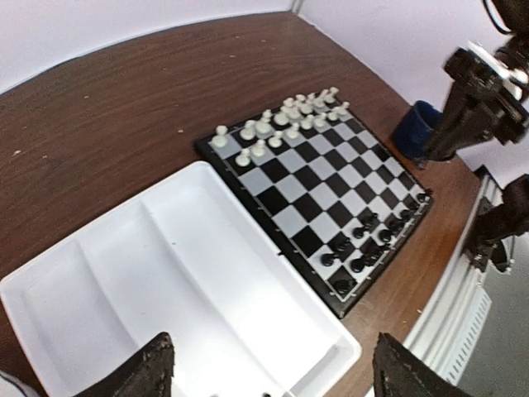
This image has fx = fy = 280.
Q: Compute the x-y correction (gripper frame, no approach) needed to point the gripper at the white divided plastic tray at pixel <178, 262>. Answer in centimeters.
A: 10.0 cm left, then 8.0 cm down
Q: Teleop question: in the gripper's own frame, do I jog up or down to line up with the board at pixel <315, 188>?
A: down
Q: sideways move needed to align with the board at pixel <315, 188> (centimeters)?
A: 5.3 cm right
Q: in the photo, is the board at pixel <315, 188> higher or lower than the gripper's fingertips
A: higher
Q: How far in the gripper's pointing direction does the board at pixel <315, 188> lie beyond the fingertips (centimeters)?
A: approximately 27.5 cm
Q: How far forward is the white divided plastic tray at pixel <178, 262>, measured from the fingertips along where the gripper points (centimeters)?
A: approximately 16.4 cm
